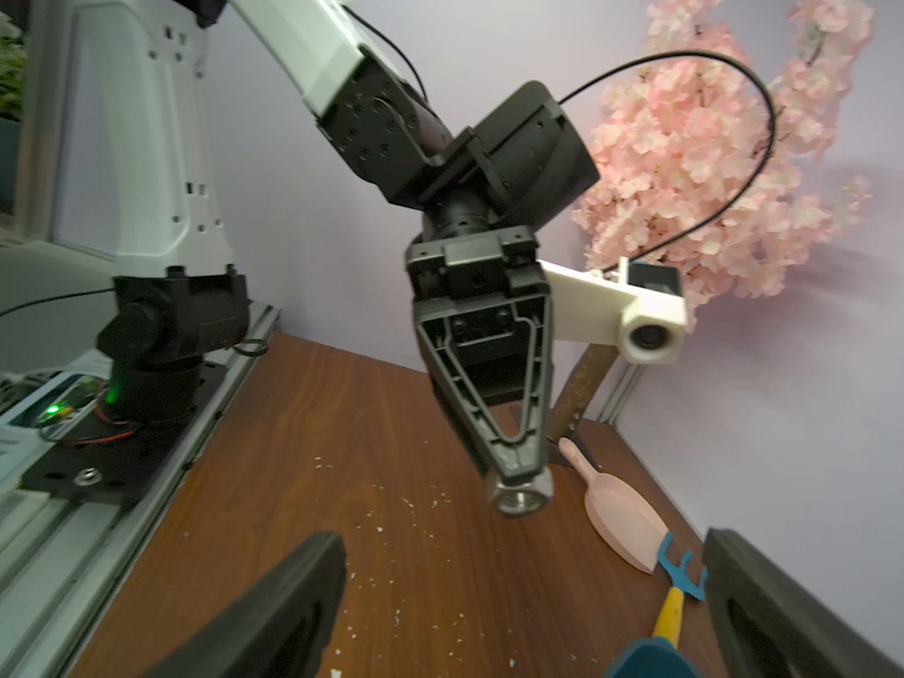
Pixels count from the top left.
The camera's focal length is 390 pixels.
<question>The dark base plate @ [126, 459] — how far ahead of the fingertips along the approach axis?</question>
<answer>19.6 centimetres more.</answer>
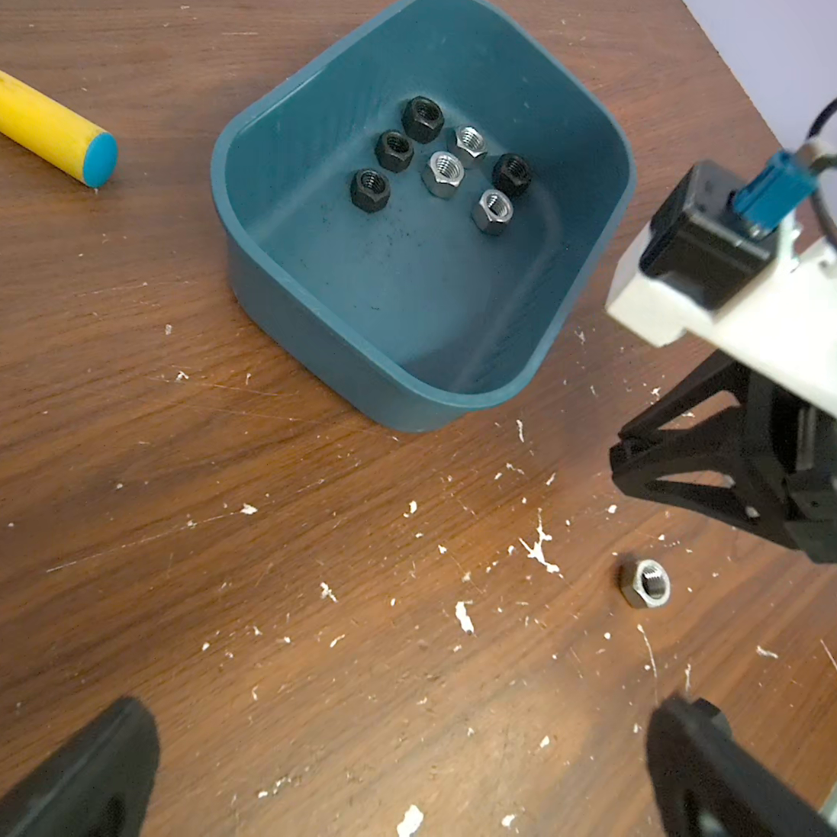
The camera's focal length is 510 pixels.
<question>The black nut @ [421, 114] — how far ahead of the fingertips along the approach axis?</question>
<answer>33.5 centimetres more.</answer>
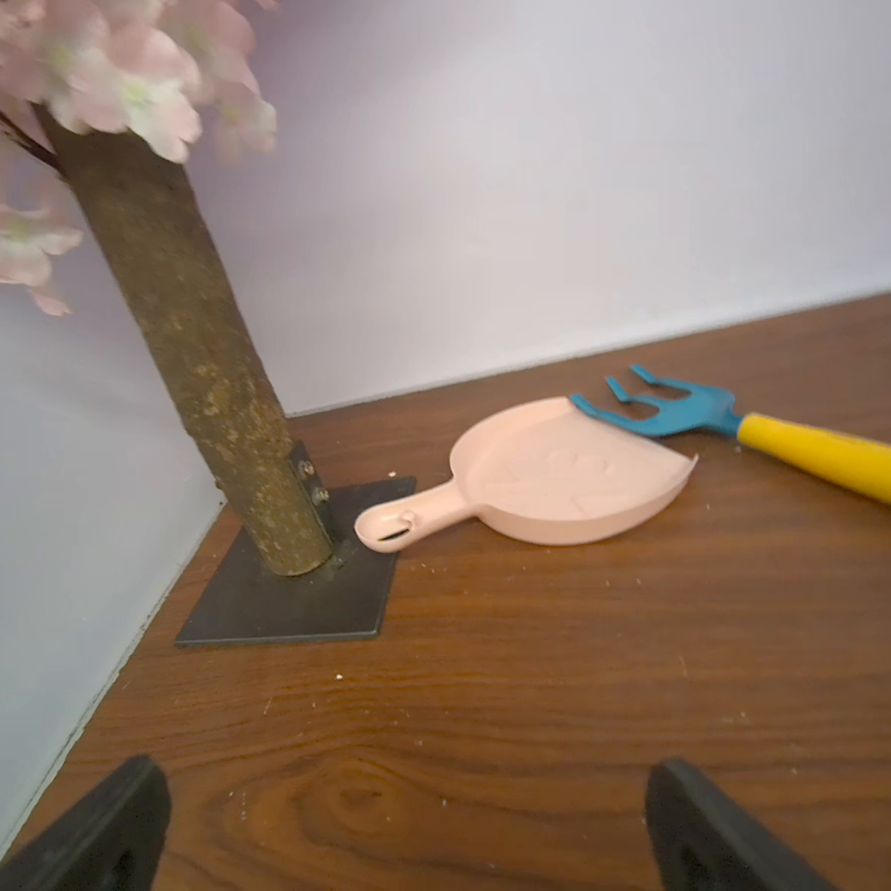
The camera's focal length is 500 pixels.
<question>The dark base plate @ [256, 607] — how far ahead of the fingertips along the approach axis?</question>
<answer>20.0 centimetres more.</answer>
